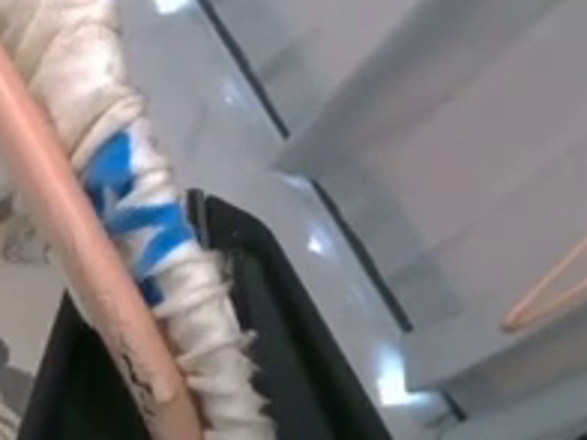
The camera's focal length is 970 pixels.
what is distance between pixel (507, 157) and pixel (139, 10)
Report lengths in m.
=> 0.630 m.
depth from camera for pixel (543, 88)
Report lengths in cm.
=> 121.0 cm.
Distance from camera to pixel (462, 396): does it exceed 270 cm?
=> Nope.
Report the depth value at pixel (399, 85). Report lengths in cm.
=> 134.2 cm.
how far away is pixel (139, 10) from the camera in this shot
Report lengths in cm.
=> 155.7 cm.
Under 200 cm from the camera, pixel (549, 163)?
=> Yep.
